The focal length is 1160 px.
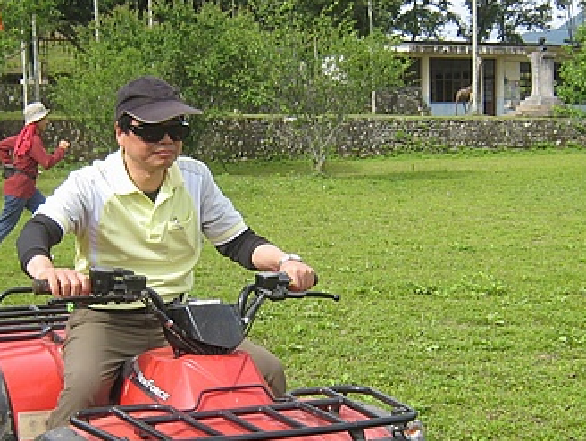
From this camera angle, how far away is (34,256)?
3481 millimetres

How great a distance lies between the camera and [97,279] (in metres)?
3.32

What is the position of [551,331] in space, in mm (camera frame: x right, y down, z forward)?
(1893, 817, 8573)

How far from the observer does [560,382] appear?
277 inches

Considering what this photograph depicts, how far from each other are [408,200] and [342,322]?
1144 centimetres

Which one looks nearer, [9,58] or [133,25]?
[9,58]

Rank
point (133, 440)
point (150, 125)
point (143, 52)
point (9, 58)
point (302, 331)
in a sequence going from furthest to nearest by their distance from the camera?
point (143, 52) → point (9, 58) → point (302, 331) → point (150, 125) → point (133, 440)

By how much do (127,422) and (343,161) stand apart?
3126 centimetres

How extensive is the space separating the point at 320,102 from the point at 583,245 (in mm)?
14642

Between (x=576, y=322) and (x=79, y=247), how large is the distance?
5889mm

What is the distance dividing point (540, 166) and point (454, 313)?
2130cm

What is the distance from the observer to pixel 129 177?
12.4 ft

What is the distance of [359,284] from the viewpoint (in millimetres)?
10785

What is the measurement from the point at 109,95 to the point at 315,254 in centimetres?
1322

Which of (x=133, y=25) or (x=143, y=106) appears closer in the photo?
(x=143, y=106)

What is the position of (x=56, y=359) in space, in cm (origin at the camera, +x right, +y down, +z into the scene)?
(-83, 49, 402)

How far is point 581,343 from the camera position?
8145 millimetres

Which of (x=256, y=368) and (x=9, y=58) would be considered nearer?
(x=256, y=368)

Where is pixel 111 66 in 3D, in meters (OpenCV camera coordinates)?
(-3.98, -3.36, 25.44)

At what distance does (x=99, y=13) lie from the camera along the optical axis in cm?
4724

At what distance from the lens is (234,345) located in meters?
3.39

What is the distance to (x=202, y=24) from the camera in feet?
91.1

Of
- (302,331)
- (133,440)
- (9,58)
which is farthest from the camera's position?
(9,58)
